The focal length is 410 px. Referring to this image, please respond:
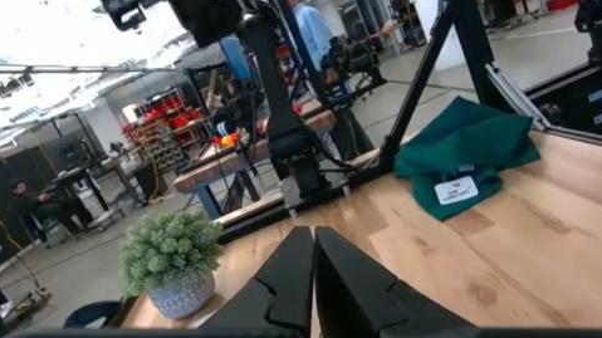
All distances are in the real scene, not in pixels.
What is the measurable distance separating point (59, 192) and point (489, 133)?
5.155 m

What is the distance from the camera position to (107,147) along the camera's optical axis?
499.2 centimetres

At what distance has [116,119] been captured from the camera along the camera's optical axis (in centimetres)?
495.5

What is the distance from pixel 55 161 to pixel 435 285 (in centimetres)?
545.4

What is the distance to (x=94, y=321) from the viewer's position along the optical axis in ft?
2.082

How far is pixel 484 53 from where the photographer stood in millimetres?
715

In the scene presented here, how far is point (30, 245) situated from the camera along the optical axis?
4.536 metres

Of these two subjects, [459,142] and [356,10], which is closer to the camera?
[459,142]

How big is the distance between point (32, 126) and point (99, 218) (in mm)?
1347

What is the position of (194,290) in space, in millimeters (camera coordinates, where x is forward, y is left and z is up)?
(544, 146, -166)

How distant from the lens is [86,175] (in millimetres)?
4751

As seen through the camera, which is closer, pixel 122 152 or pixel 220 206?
pixel 220 206

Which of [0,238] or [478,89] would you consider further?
[0,238]

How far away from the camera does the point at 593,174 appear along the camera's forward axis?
1.567ft

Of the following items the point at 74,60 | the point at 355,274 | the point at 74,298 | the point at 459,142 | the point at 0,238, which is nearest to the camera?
the point at 355,274

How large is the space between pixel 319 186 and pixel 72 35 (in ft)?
16.292

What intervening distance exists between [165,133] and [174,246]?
4788 mm

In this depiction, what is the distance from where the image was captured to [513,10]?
16.793 ft

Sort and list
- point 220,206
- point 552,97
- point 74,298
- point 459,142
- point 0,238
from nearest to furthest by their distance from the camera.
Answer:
1. point 459,142
2. point 552,97
3. point 220,206
4. point 74,298
5. point 0,238

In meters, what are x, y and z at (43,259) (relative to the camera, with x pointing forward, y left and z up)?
(4.659, 3.074, -1.078)

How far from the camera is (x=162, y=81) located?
5104mm

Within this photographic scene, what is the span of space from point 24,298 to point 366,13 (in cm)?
477.3

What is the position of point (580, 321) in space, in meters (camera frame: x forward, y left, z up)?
(0.306, -0.206, -0.113)
